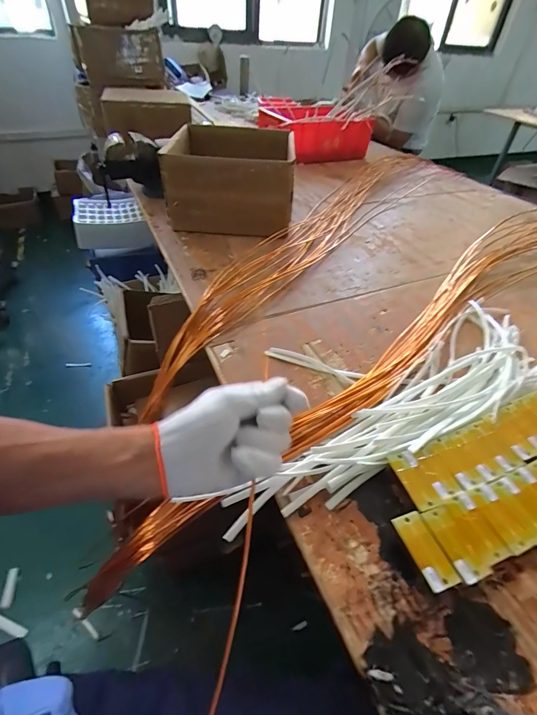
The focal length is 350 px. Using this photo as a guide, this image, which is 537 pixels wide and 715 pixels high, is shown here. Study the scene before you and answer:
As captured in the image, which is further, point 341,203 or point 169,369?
point 341,203

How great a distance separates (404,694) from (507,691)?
0.302 ft

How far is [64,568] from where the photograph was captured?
1.02 meters

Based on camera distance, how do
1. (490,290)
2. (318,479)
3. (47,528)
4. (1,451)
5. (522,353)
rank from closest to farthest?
(1,451) < (318,479) < (522,353) < (490,290) < (47,528)

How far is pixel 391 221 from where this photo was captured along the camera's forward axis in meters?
1.06

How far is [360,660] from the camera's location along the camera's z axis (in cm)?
31.7

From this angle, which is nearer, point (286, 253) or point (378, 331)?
point (378, 331)

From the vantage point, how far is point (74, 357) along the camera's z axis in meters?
1.62

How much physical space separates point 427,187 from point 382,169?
0.630 feet

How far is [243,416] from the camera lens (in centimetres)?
31.7

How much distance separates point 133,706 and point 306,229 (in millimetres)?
943

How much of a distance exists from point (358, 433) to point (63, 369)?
153.0cm

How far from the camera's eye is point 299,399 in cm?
34.1

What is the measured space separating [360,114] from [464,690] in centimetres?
176.1

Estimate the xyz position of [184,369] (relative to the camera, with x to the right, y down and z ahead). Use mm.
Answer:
(-145, 21, 604)

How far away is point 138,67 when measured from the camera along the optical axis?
128.2 cm

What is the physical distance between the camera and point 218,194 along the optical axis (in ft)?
2.68

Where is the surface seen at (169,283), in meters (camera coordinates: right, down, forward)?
(-0.399, -0.298, 1.407)

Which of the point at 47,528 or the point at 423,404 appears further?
the point at 47,528

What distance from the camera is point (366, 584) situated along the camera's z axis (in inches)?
14.14

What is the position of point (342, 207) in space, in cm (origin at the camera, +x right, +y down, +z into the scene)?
(22.9, -46.4, 108.1)

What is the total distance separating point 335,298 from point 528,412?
15.13 inches

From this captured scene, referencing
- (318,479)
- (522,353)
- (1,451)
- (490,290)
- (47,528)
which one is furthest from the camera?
(47,528)
